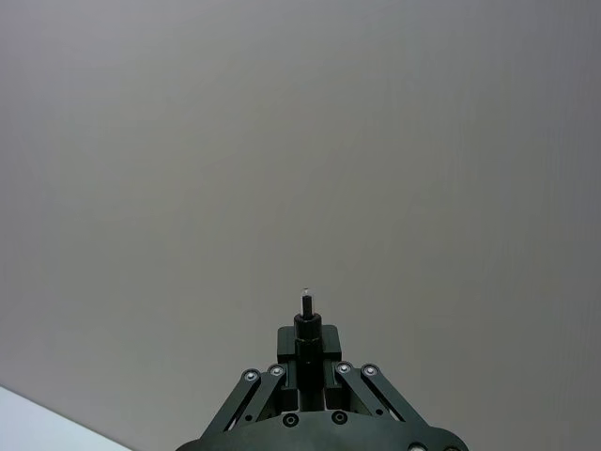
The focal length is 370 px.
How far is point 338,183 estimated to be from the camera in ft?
0.952

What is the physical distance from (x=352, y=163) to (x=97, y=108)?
29.2 centimetres

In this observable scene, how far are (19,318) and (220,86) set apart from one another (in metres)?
0.485

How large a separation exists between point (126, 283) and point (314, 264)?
0.241 m

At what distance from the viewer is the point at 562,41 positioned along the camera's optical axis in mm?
212

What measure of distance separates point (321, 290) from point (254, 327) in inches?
3.28

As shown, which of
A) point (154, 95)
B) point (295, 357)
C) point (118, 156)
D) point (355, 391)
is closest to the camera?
point (355, 391)

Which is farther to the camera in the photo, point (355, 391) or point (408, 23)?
point (408, 23)

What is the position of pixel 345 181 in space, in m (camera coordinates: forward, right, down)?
(0.287, 0.036, -0.034)

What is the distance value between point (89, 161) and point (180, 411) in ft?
0.989

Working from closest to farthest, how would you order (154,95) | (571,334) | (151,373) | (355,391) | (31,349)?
1. (355,391)
2. (571,334)
3. (154,95)
4. (151,373)
5. (31,349)

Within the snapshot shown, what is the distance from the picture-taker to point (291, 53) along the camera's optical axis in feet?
0.952

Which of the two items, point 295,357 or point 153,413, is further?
point 153,413

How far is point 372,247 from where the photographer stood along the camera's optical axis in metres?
0.286

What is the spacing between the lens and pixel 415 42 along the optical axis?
0.247 meters

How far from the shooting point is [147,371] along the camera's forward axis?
43.2 centimetres

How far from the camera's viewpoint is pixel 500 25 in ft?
0.732

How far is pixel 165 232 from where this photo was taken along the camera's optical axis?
1.258 ft

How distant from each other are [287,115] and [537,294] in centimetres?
22.2

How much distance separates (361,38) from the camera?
0.865 feet

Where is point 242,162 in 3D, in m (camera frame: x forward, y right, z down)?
(0.328, -0.050, -0.056)

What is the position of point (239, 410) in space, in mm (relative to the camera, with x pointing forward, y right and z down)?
(121, -19, 61)

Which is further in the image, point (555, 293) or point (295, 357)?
point (555, 293)
